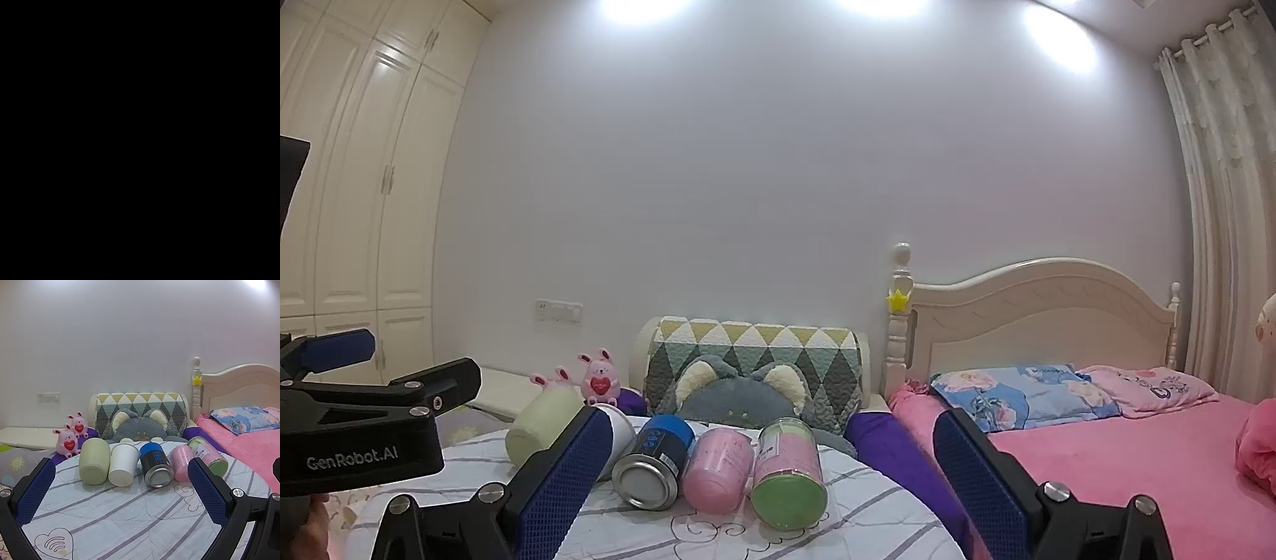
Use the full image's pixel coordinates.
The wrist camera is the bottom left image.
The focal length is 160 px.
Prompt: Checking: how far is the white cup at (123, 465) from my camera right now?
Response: approx. 323 mm

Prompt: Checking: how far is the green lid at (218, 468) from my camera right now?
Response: approx. 317 mm

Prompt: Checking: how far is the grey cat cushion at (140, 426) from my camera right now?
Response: approx. 997 mm

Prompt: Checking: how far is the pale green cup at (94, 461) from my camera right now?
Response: approx. 324 mm

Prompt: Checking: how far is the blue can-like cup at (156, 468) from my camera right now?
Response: approx. 316 mm

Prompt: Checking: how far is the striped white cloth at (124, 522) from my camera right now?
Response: approx. 230 mm

